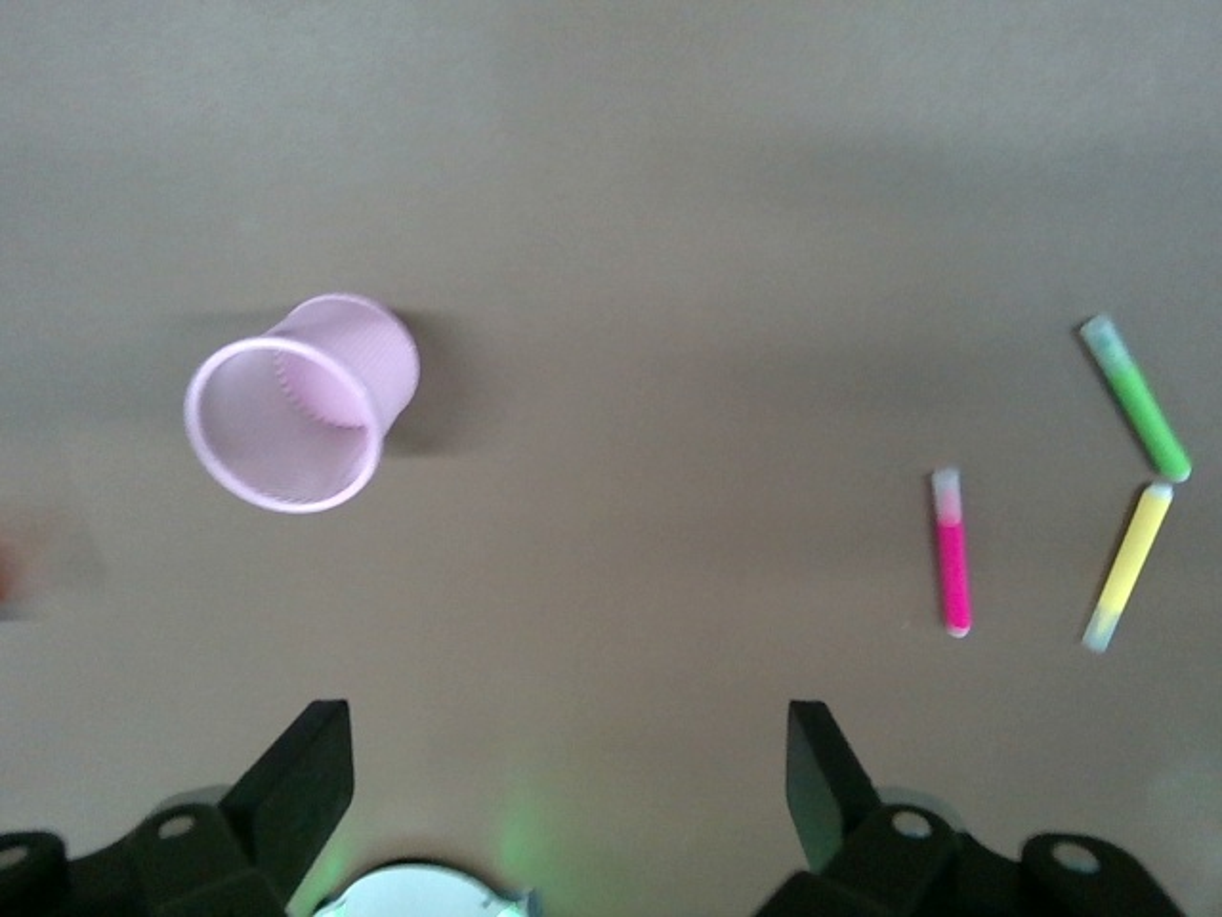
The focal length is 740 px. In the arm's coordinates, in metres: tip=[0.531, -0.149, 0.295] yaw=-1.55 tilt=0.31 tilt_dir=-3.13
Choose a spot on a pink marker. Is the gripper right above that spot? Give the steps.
Pink marker: pixel (948, 501)
Where the gripper would land: (597, 375)
Gap right in the picture ~ 0.223 m
Gap up in the picture ~ -0.090 m
Picture right, in the arm's axes = (cos(yaw), sin(yaw)) = (cos(-1.55), sin(-1.55)) = (0.021, -1.000)
Picture up, in the arm's axes = (-sin(yaw), cos(yaw)) = (1.000, 0.021)
Move = gap right * picture right + gap up * picture up = 0.223 * (0.021, -1.000) + (-0.090) * (1.000, 0.021) = (-0.085, -0.225) m
New position = tip + move = (0.531, -0.149) + (-0.085, -0.225) = (0.446, -0.374) m
Length of the move = sqrt((-0.085)**2 + (-0.225)**2) = 0.241 m
Lined up (within 0.02 m)? 0.241 >= 0.02, so no
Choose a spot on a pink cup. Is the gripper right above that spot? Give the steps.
Pink cup: pixel (294, 405)
Where the gripper would land: (597, 375)
Gap right in the picture ~ -0.180 m
Gap up in the picture ~ -0.011 m
Picture right, in the arm's axes = (cos(yaw), sin(yaw)) = (cos(-1.55), sin(-1.55)) = (0.021, -1.000)
Picture up, in the arm's axes = (-sin(yaw), cos(yaw)) = (1.000, 0.021)
Move = gap right * picture right + gap up * picture up = -0.180 * (0.021, -1.000) + (-0.011) * (1.000, 0.021) = (-0.015, 0.180) m
New position = tip + move = (0.531, -0.149) + (-0.015, 0.180) = (0.516, 0.031) m
Length of the move = sqrt((-0.015)**2 + 0.180**2) = 0.181 m
Lined up (within 0.02 m)? 0.181 >= 0.02, so no
